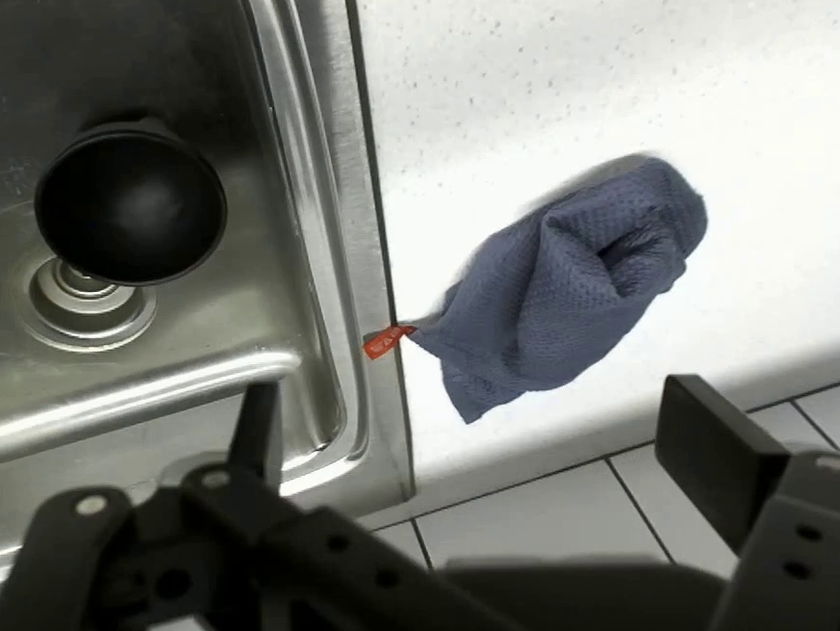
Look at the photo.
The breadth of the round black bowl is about 118 mm.
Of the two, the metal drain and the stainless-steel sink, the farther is the metal drain.
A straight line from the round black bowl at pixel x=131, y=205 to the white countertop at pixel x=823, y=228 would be 523 mm long.
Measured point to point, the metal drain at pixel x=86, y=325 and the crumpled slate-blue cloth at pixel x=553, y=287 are 395 mm apart.
